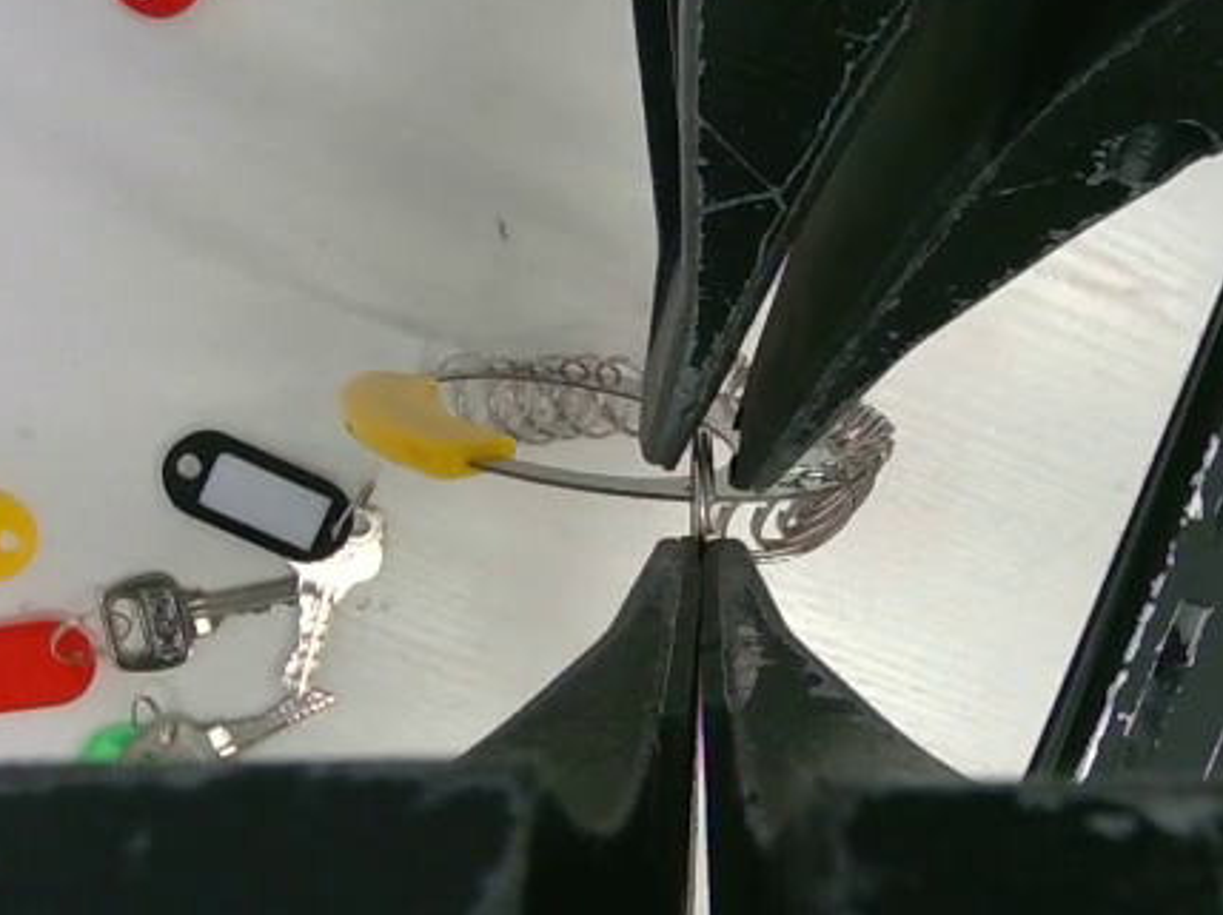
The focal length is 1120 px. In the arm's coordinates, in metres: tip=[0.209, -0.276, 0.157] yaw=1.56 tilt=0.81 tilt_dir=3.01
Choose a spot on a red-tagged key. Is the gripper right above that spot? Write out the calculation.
Red-tagged key: at (24, 665)
Spot straight below the gripper: (636, 449)
Gap right in the picture ≈ -0.150 m
Gap up in the picture ≈ -0.050 m
Picture right, in the arm's axes = (cos(yaw), sin(yaw)) = (cos(1.56), sin(1.56)) = (0.011, 1.000)
Picture up, in the arm's axes = (-sin(yaw), cos(yaw)) = (-1.000, 0.011)
Move = gap right × picture right + gap up × picture up = -0.150 × (0.011, 1.000) + (-0.050) × (-1.000, 0.011) = (0.048, -0.151) m
New position = tip + move = (0.209, -0.276) + (0.048, -0.151) = (0.257, -0.427) m
Distance to move = √(0.048² + (-0.151)²) = 0.158 m
Lined up (within 0.02 m)? 0.158 ≥ 0.02, so no
